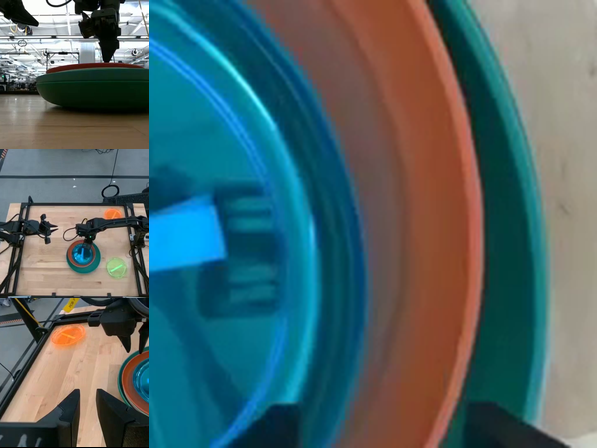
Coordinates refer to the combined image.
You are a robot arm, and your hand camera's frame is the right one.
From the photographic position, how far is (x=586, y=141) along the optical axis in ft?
0.653

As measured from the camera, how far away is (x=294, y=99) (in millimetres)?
158

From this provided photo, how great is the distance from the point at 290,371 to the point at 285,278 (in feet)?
0.069

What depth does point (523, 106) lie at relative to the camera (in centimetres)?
19.9

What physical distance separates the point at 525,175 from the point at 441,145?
19mm

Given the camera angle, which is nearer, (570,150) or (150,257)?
(150,257)

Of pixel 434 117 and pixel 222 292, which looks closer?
pixel 434 117

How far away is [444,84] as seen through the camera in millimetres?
145

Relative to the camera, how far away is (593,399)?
0.210 m

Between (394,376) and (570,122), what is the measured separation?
0.081 metres

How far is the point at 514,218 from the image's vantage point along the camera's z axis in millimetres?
159

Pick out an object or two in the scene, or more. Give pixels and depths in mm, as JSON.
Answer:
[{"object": "red-orange plate", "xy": [409, 208], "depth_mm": 155}]

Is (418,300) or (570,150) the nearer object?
(418,300)

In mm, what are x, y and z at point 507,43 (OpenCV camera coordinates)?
(32, -44, 197)

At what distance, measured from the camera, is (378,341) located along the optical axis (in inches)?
6.35

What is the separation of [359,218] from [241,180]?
0.029m

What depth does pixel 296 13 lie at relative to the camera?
151 mm

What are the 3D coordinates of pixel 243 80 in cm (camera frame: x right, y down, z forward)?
(-2.7, -2.9, 16.1)
